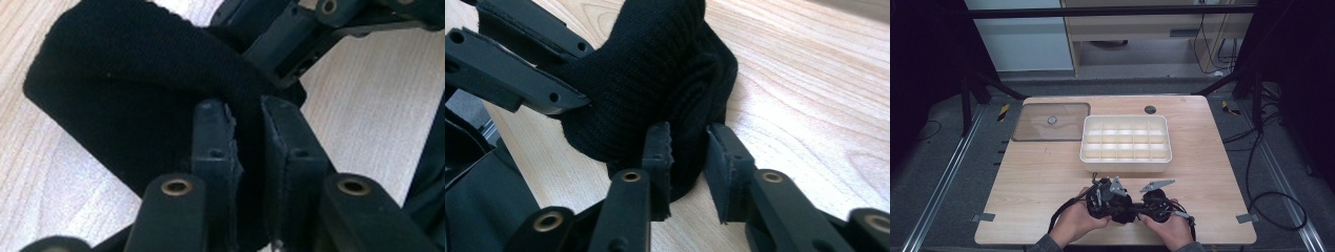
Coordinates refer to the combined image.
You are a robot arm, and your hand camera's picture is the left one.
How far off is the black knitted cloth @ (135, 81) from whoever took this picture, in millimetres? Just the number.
89
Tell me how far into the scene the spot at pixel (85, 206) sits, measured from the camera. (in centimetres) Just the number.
15.3
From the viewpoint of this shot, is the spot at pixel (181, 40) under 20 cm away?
Yes.
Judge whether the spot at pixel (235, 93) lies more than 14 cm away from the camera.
No.
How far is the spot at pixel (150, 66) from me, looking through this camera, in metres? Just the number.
0.086
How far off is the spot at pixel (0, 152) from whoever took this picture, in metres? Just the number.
0.153
